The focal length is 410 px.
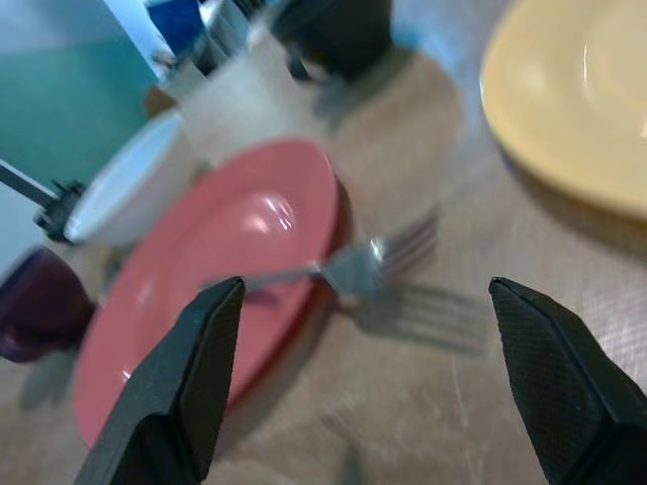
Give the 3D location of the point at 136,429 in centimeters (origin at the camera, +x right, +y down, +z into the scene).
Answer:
(-2.8, 2.9, 6.1)

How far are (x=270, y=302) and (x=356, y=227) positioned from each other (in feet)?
0.18

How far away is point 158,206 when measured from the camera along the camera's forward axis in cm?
33.5

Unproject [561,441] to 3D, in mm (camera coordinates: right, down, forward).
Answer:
(43, 37, 73)

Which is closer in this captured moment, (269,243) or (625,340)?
(625,340)

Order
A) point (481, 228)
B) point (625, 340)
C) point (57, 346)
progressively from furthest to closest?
point (57, 346) → point (481, 228) → point (625, 340)

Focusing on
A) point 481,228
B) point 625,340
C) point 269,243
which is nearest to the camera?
point 625,340

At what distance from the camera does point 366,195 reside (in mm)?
213

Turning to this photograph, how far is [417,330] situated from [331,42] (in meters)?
0.22

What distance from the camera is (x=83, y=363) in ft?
0.84

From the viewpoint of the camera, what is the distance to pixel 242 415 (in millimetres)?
171

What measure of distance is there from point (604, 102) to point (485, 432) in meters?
0.13

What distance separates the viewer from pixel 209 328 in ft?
0.27

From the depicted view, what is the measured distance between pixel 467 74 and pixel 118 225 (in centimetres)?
28.3

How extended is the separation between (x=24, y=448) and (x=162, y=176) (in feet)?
0.71

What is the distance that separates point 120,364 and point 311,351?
0.14 m

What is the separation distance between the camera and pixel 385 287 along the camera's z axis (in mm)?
166

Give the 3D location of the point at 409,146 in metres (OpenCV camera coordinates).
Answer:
(0.045, -0.048, 0.217)

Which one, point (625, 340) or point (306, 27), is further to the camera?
point (306, 27)

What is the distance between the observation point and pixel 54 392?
1.019ft

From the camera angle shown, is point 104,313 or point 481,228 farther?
point 104,313

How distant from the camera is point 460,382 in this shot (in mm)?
129

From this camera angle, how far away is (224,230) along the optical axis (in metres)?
0.27
